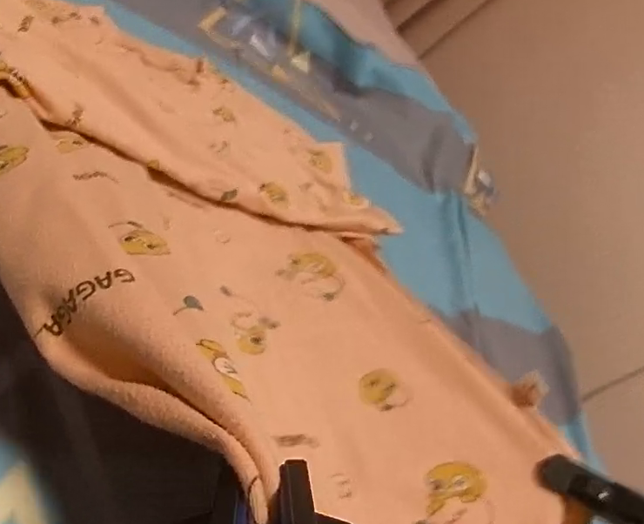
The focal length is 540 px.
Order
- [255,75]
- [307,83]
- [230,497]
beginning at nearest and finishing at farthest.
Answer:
[230,497]
[255,75]
[307,83]

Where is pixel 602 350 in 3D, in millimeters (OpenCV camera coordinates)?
(681, 189, 1153)

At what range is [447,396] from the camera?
26.9cm

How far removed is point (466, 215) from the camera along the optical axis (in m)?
0.839

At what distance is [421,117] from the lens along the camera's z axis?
2.737 feet

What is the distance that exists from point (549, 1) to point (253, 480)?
5.934ft

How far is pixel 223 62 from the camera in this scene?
51.3 cm

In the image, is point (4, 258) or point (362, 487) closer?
point (4, 258)

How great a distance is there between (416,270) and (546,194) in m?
0.979

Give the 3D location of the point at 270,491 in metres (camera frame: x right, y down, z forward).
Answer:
(-0.011, 0.049, 0.107)

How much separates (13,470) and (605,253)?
134.6cm

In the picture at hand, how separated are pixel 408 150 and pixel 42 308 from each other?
0.728 metres

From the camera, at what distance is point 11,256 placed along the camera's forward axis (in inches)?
5.26

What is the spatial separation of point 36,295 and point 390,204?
53.2cm

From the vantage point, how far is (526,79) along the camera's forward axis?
1489 millimetres

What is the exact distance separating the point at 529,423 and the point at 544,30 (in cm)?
156.1

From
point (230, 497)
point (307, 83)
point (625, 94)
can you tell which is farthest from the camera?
point (625, 94)

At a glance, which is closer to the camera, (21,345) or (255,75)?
(21,345)

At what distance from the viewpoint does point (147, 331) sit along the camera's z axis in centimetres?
12.3

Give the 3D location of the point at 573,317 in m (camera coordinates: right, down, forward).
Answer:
(0.631, 0.119, 1.228)

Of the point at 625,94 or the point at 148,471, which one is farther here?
the point at 625,94

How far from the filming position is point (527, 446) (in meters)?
0.273

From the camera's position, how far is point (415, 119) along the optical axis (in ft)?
2.707
